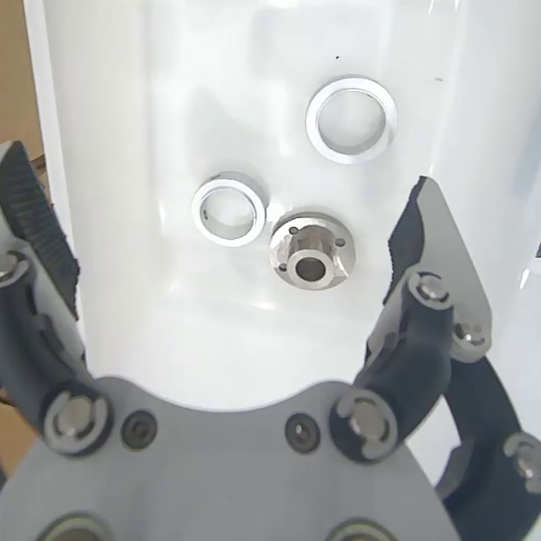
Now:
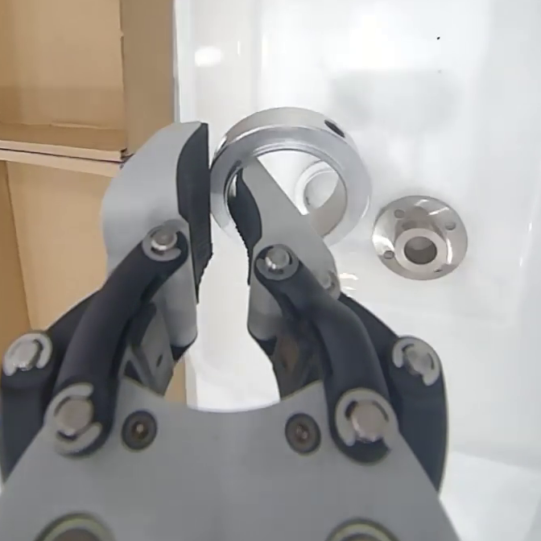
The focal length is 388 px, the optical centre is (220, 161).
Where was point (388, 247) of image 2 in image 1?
[282, 261]
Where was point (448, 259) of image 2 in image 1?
[337, 273]
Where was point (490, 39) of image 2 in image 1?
[387, 60]
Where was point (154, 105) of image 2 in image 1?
[33, 112]
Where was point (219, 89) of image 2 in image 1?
[109, 92]
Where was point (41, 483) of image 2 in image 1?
on the gripper
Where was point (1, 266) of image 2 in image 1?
out of view
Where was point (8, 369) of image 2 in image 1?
on the gripper
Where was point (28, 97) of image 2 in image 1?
out of view
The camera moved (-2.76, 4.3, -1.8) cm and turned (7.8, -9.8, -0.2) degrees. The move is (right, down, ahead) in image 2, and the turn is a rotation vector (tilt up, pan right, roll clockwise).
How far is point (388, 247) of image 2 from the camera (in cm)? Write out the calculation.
Same point in image 1: (282, 261)
Lens distortion: small
With the camera's turn undone = (282, 261) rotated by (-7.8, 9.8, 0.2) degrees = (357, 326)
Shift in y = 326 - 247 = 79 px
Pixels from centre = 326 - 161 = 165 px
Depth = (focal length × move down - pixels from centre × move ahead) / shift = (388 × 4.3 - 165 × (-1.8)) / 79 = (1668.4 - (-297)) / 79 = 1965.4 / 79 = 24.9 cm
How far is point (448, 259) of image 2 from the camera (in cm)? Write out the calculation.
Same point in image 1: (337, 273)
Lens distortion: small
With the camera's turn undone = (337, 273) rotated by (-7.8, 9.8, 0.2) degrees = (422, 344)
Shift in y = 344 - 259 = 85 px
Pixels from centre = 344 - 161 = 183 px
Depth = (focal length × move down - pixels from centre × move ahead) / shift = (388 × 4.3 - 183 × (-1.8)) / 85 = (1668.4 - (-329.4)) / 85 = 1997.8 / 85 = 23.5 cm
